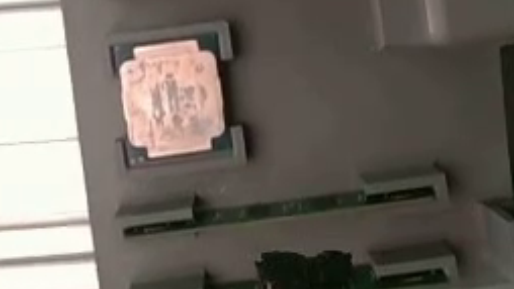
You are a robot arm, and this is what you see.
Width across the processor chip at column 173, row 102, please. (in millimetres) Approx. 43 mm
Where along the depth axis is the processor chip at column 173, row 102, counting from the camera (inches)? Approx. 13.7 in
